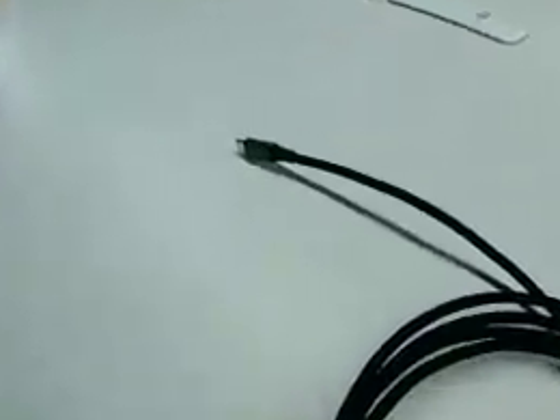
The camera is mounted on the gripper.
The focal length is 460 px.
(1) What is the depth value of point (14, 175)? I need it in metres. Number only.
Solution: 0.278
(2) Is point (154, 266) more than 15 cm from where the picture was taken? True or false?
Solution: True
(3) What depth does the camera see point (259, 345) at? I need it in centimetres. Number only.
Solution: 16.9
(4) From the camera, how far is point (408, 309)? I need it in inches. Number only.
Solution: 6.8
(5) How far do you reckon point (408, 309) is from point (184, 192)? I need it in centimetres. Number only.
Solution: 12.8
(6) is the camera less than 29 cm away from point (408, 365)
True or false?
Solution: True
